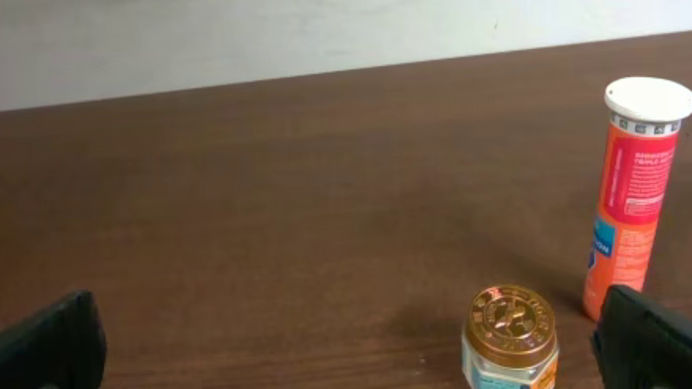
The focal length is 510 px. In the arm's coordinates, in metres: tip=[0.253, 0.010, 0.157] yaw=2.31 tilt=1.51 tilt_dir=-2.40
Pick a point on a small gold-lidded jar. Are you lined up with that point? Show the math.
Small gold-lidded jar: pixel (508, 333)
Spot straight below the gripper: below the image
Gap right in the image ≈ 0.053 m
Gap up in the image ≈ 0.084 m
Image right, in the arm's axes = (cos(yaw), sin(yaw)) = (cos(2.31), sin(2.31)) = (-0.674, 0.739)
Image up, in the arm's axes = (-sin(yaw), cos(yaw)) = (-0.739, -0.674)
Move = gap right × image right + gap up × image up = 0.053 × (-0.674, 0.739) + 0.084 × (-0.739, -0.674) = (-0.098, -0.017) m
Target = tip + move = (0.253, 0.010) + (-0.098, -0.017) = (0.155, -0.007) m
Distance to move = √((-0.098)² + (-0.017)²) = 0.099 m
Lined up (within 0.02 m)? 0.099 ≥ 0.02, so no
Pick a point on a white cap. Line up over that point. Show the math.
White cap: pixel (645, 100)
Spot straight below the gripper: below the image
Gap right in the image ≈ 0.122 m
Gap up in the image ≈ 0.132 m
Image right, in the arm's axes = (cos(yaw), sin(yaw)) = (cos(2.31), sin(2.31)) = (-0.674, 0.739)
Image up, in the arm's axes = (-sin(yaw), cos(yaw)) = (-0.739, -0.674)
Move = gap right × image right + gap up × image up = 0.122 × (-0.674, 0.739) + 0.132 × (-0.739, -0.674) = (-0.180, 0.001) m
Target = tip + move = (0.253, 0.010) + (-0.180, 0.001) = (0.073, 0.011) m
Distance to move = √((-0.180)² + 0.001²) = 0.180 m
Already lined up (within 0.02 m)? 0.180 ≥ 0.02, so no
